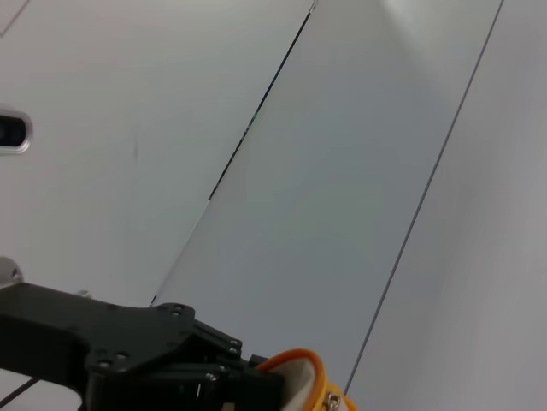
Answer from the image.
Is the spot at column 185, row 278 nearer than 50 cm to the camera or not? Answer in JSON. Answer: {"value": false}
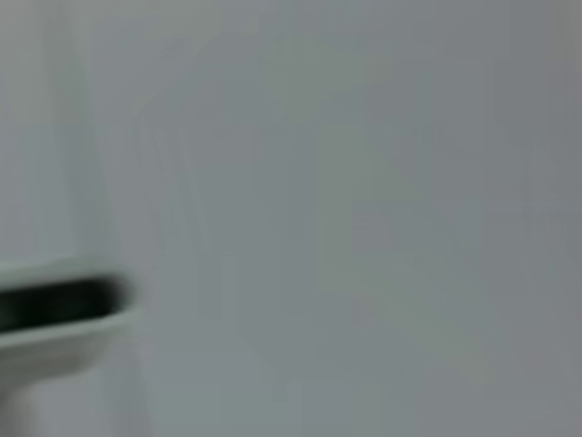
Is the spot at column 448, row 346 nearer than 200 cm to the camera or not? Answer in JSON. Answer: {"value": true}
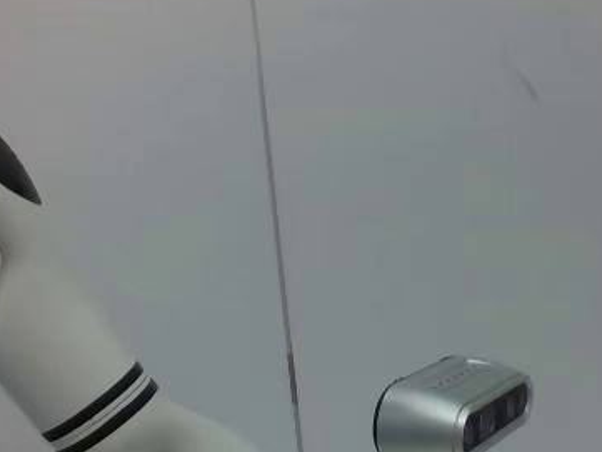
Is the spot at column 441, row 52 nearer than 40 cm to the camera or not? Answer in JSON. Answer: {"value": false}
